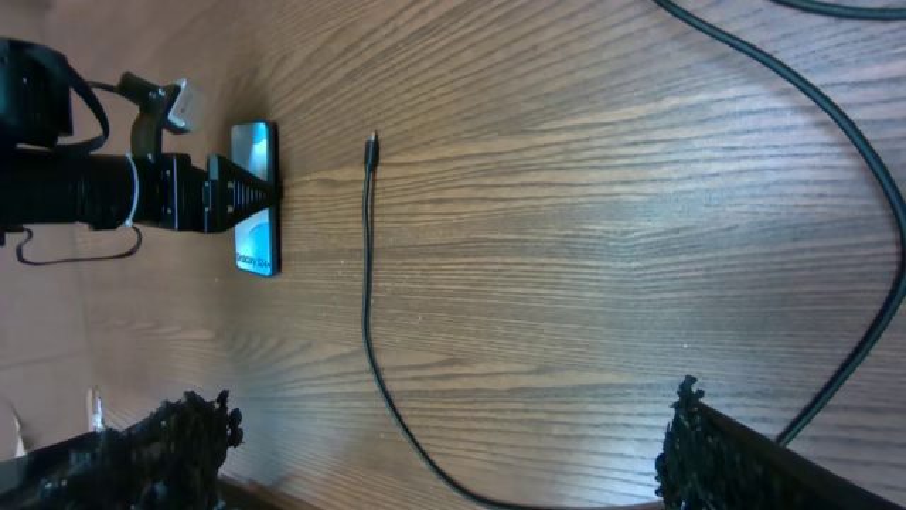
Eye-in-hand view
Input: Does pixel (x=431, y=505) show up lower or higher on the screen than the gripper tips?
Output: lower
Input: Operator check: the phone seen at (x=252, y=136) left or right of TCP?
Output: left
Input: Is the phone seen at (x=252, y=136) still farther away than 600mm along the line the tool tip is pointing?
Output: no
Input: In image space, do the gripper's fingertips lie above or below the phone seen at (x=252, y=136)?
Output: below
